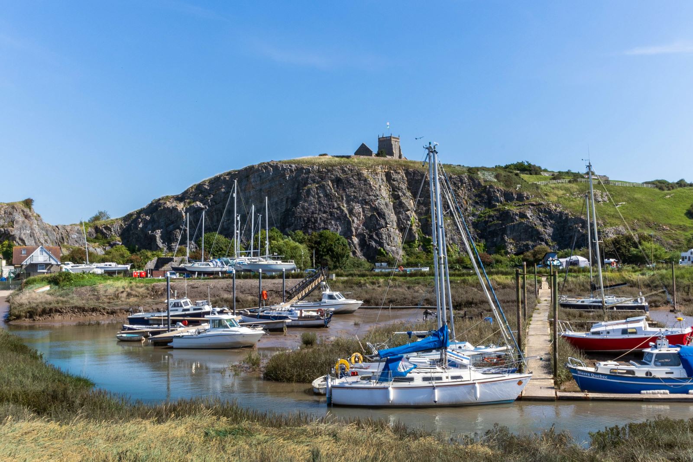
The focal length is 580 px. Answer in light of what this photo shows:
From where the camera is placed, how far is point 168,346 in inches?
1377

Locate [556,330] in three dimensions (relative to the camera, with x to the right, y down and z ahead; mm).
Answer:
(7810, 3700, 21672)

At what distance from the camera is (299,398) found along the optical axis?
21266 millimetres

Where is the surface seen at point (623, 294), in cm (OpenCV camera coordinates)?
(2503, 571, 5266)

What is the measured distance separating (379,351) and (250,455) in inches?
385

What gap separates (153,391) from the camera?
75.8 ft

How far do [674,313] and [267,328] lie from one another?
3025cm

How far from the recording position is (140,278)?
69812mm

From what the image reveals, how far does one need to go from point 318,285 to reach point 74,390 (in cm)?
4170

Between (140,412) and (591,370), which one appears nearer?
(140,412)

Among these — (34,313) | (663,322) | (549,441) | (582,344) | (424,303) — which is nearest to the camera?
(549,441)

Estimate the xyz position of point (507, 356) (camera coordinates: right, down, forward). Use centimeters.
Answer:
(638, 496, 2306)

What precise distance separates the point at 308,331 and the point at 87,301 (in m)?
26.3

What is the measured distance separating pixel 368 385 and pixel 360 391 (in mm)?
341

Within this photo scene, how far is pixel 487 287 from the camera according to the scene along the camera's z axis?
59.7 metres

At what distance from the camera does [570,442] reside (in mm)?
13977

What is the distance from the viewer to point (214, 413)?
53.0ft

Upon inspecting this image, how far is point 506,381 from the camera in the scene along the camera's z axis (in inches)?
755

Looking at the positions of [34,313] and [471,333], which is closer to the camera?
[471,333]

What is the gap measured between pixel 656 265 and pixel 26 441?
74203 millimetres

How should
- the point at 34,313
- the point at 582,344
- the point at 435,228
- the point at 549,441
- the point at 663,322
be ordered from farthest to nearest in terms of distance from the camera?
the point at 34,313
the point at 663,322
the point at 582,344
the point at 435,228
the point at 549,441

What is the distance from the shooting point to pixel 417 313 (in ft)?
172
